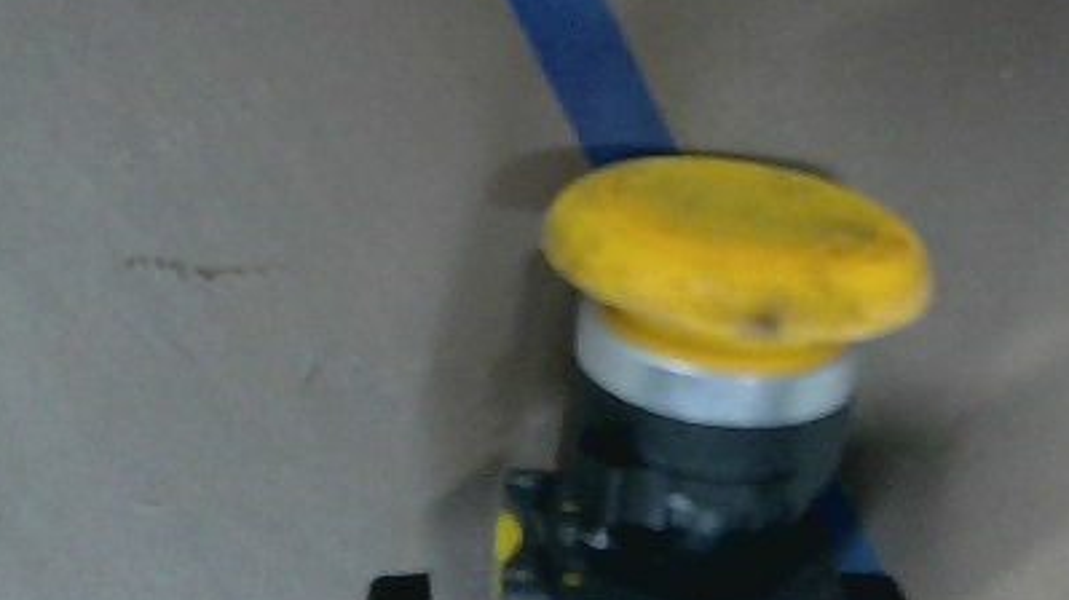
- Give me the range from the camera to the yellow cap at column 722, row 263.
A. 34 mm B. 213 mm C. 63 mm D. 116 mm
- D
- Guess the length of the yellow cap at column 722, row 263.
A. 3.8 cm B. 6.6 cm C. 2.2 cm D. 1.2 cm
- A
